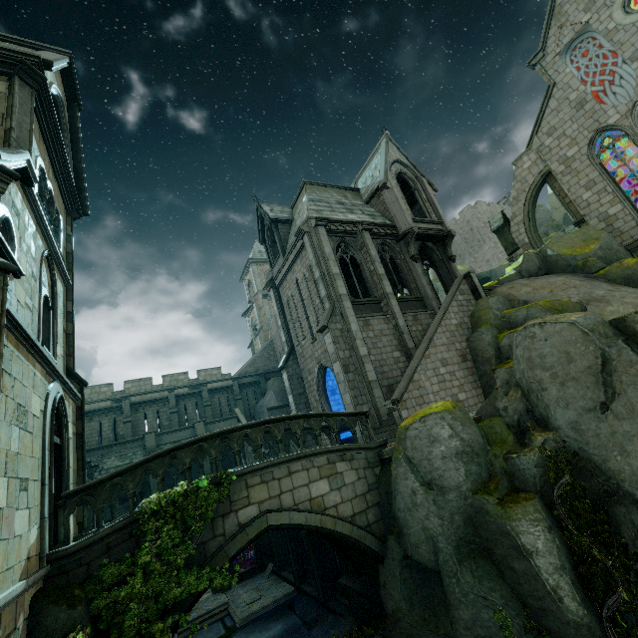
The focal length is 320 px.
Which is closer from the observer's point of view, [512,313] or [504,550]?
[504,550]

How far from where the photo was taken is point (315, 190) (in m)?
23.6

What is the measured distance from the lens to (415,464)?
938cm

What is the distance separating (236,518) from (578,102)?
28.7 meters

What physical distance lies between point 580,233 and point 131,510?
24724 millimetres

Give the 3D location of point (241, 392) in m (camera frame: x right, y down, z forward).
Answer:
(-7.65, 7.25, 31.58)

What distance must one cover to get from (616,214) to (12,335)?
27.3m

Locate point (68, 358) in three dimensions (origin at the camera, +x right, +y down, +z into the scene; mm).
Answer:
(-9051, 1421, 11516)

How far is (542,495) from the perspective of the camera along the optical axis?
782cm

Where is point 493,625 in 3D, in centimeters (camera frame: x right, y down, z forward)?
(407, 713, 742)

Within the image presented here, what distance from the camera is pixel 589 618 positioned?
21.1 feet

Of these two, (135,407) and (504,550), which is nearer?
(504,550)

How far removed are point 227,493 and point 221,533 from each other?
949 mm

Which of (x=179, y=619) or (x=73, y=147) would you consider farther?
(x=73, y=147)

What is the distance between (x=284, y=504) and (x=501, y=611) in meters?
5.67

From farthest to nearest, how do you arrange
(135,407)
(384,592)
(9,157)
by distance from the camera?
(135,407) → (384,592) → (9,157)

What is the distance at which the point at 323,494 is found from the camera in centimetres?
969

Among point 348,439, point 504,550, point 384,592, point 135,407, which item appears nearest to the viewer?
point 504,550

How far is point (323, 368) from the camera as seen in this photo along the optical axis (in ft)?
64.2

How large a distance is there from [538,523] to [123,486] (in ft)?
32.6

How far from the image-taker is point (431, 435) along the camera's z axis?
930cm

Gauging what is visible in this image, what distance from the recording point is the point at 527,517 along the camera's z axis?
739cm

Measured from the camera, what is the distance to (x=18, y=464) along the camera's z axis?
594cm
